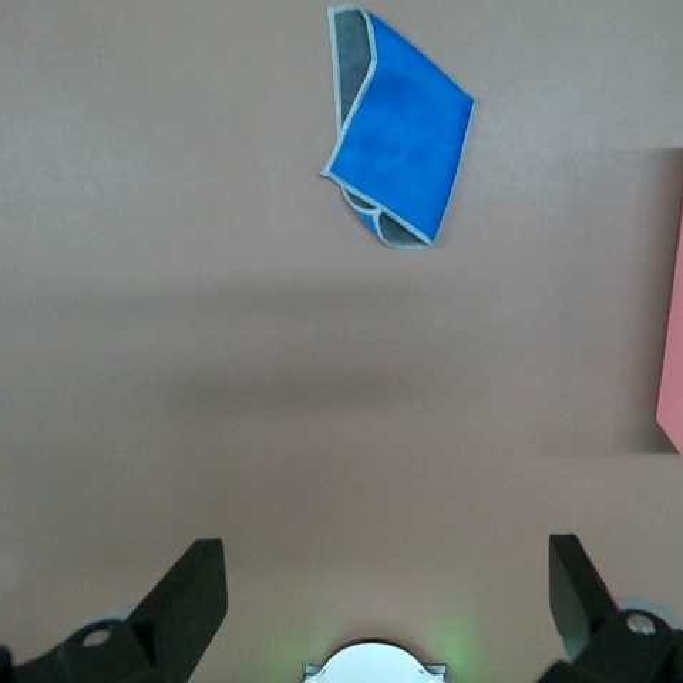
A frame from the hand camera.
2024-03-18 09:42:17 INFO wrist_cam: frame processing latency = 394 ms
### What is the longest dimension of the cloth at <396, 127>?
20.1 cm

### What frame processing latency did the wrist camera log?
394 ms

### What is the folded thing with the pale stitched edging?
A folded cloth

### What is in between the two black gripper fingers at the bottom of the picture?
A rounded white object is between the two black fingers.

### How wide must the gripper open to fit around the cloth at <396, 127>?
12.9 cm

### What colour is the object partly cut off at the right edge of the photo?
The object at the right edge is pink.

